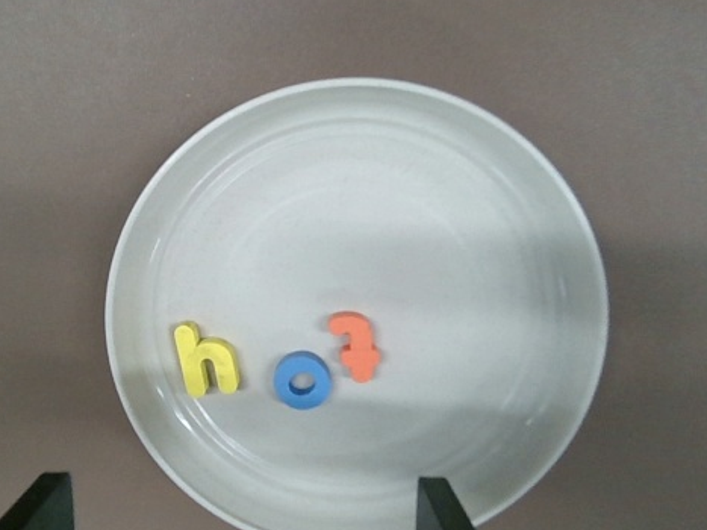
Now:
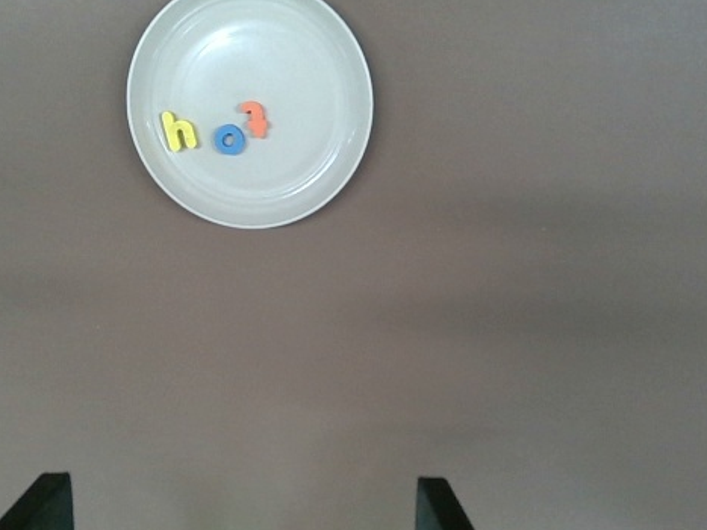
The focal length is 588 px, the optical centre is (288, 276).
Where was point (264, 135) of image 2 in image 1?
[370, 376]
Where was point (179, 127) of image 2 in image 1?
[206, 355]
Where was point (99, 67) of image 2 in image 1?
[62, 235]
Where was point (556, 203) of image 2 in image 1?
out of view
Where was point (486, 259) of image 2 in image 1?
out of view
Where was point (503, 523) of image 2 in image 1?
out of view
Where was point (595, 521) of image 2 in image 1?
out of view
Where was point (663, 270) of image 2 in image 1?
out of view
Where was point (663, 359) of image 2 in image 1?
out of view
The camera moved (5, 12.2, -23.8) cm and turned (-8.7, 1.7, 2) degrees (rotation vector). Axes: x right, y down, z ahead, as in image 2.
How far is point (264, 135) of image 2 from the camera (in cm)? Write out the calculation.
Match in image 1: (370, 376)
Lens distortion: small
Without the rotation = (370, 376) rotated by (8.7, -1.7, -2) degrees = (353, 283)
Parallax in y = 283 - 135 = 148 px
Pixels from centre = 283 - 276 = 7 px
Depth = (focal length * move down - pixels from centre * move ahead) / parallax = (588 * 12.2 - 7 * (-23.8)) / 148 = (7173.6 - (-166.6)) / 148 = 7340.2 / 148 = 49.6 cm
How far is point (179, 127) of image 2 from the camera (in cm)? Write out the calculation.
Match in image 1: (206, 355)
Lens distortion: small
Without the rotation = (206, 355) rotated by (8.7, -1.7, -2) degrees = (190, 269)
Parallax in y = 269 - 127 = 142 px
Pixels from centre = 269 - 276 = -7 px
Depth = (focal length * move down - pixels from centre * move ahead) / parallax = (588 * 12.2 - (-7) * (-23.8)) / 142 = (7173.6 - 166.6) / 142 = 7007 / 142 = 49.3 cm
